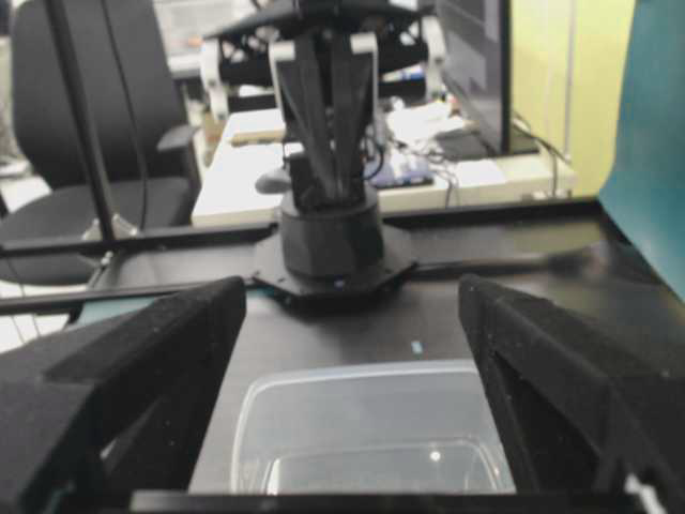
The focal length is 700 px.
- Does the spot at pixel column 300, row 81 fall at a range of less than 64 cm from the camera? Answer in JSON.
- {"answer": true}
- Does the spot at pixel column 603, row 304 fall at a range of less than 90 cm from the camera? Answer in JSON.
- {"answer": true}
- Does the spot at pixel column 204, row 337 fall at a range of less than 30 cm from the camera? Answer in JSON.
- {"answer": true}
